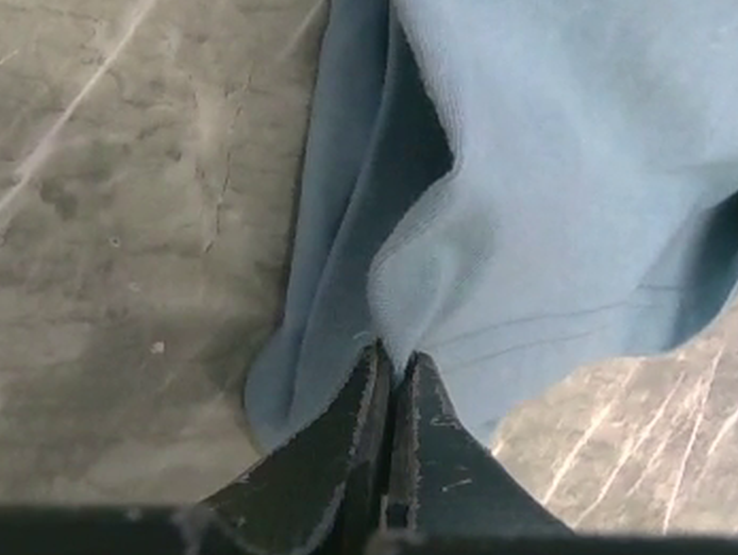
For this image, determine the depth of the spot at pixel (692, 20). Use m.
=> About 0.192 m
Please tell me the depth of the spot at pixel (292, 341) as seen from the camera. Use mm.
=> About 202 mm
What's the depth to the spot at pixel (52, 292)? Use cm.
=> About 17.0 cm
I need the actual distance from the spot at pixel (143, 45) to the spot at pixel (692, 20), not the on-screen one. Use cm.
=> About 12.5 cm
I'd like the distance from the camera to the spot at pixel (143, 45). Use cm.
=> About 16.6 cm
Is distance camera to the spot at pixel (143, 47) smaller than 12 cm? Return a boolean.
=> False
